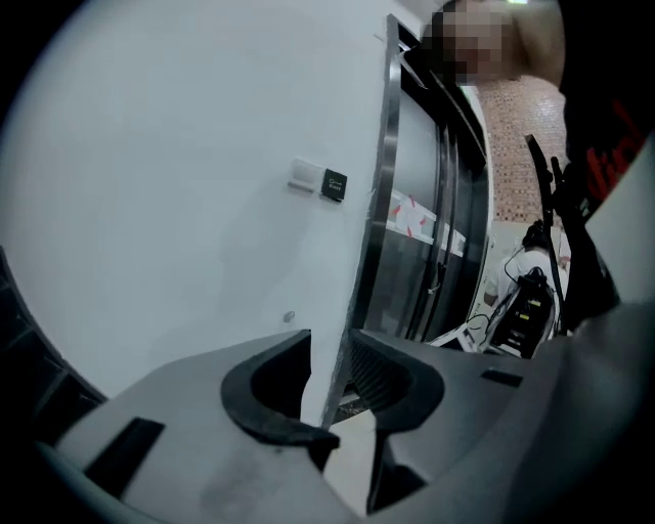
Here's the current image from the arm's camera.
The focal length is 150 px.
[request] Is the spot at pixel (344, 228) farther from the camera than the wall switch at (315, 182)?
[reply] yes
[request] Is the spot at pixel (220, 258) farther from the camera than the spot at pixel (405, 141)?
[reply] no
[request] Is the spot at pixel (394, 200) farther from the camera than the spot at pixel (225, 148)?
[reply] yes
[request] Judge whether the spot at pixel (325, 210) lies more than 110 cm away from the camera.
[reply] no
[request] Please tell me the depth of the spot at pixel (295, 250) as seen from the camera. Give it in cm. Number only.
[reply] 45.2
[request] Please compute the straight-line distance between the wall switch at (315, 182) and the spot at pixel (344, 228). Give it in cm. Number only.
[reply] 17.8
